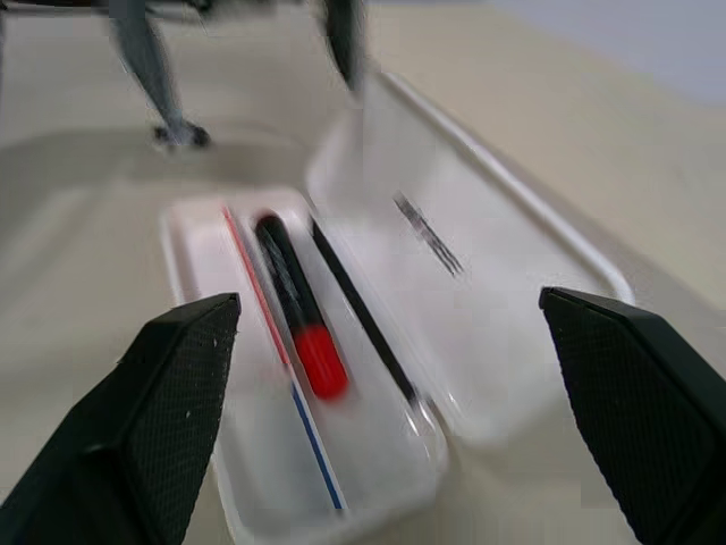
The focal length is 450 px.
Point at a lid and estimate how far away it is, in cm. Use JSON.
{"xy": [447, 246], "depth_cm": 20.3}
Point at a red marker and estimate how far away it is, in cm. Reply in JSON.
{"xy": [319, 357], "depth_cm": 20.8}
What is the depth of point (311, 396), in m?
0.206
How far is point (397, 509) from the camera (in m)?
0.170
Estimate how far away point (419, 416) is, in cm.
20.0
